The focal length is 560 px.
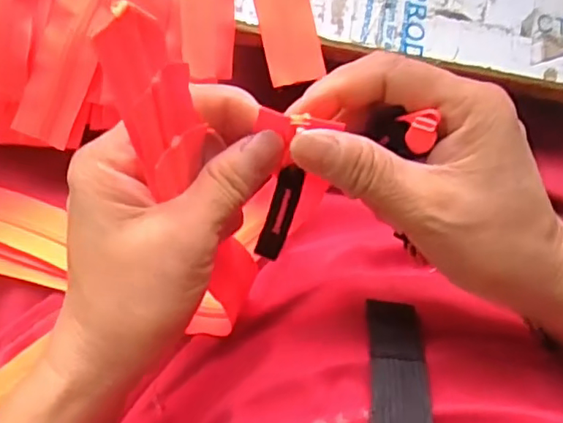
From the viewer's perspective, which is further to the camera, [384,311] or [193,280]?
[384,311]

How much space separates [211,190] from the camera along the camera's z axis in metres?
0.218

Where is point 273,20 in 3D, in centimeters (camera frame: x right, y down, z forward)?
(-0.5, -11.6, 34.2)

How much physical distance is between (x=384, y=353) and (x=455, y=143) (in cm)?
9.9

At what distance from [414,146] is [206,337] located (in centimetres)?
15.7

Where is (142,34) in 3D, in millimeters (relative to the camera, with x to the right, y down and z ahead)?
(-45, -57, 183)

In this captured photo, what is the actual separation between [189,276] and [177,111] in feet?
0.201

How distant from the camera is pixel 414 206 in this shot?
213 millimetres

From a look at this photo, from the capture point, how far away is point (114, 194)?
0.210m

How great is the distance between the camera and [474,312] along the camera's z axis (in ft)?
0.928

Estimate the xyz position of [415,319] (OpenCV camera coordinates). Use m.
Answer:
(0.065, 0.052, 0.274)

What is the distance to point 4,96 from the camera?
1.081 feet

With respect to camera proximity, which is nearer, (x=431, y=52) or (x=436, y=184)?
(x=436, y=184)

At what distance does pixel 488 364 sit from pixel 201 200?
0.505 feet

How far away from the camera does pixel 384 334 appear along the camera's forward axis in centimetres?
26.3

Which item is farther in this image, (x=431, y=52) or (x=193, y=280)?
(x=431, y=52)

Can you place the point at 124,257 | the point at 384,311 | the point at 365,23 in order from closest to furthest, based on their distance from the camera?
the point at 124,257
the point at 384,311
the point at 365,23

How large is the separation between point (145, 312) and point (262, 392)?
0.249 feet

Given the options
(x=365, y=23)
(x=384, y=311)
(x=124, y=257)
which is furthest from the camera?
(x=365, y=23)

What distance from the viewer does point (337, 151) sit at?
21.5cm

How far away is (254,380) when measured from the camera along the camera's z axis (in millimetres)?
256

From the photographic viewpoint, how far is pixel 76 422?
0.213 m

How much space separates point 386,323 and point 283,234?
6.9 cm
